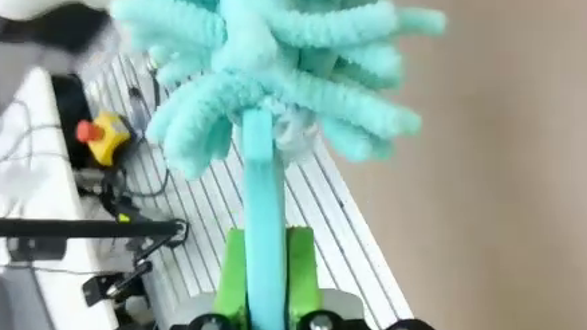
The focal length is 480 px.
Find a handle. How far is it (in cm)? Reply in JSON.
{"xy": [264, 197], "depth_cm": 11.0}
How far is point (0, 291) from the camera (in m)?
0.967
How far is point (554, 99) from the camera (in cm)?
38.2
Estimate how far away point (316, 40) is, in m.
0.097
